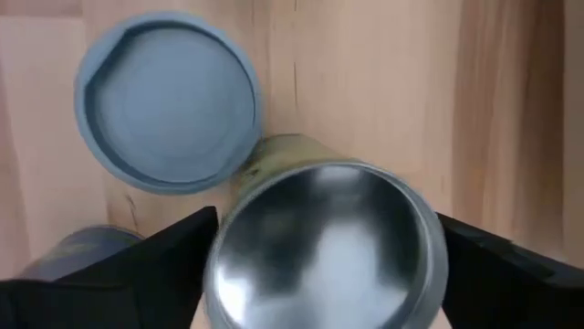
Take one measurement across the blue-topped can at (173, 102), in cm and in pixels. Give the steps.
Real size ~ 6.1 cm
Edge pixels: (75, 102), (260, 102)
Size in the image = 260 - 75 = 185 px
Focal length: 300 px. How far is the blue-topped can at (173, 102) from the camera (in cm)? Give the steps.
Depth = focal length * real size / size in the image = 300 * 6.1 / 185 = 9.9 cm
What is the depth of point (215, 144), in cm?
11.0
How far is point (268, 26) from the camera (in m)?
0.157
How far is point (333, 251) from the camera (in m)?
0.092
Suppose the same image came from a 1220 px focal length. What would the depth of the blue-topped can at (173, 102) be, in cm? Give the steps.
Depth = focal length * real size / size in the image = 1220 * 6.1 / 185 = 40.2 cm
